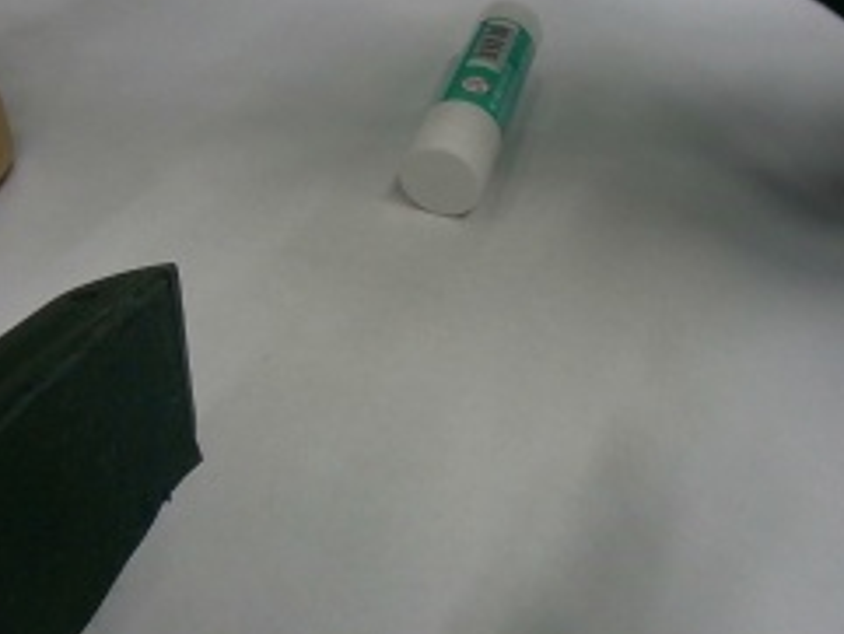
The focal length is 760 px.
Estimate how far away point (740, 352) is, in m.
0.21
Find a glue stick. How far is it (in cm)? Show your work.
Location: (457, 145)
Edges: (443, 93), (507, 122)
Size in the image = √((507 − 443)² + (122 − 93)²) = 70 px
Physical size ≈ 2.2 cm
Depth = focal length × physical size ÷ size in the image = 760 × 2.2 ÷ 70 = 23.9 cm
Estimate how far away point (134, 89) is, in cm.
26.1
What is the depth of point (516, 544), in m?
0.17
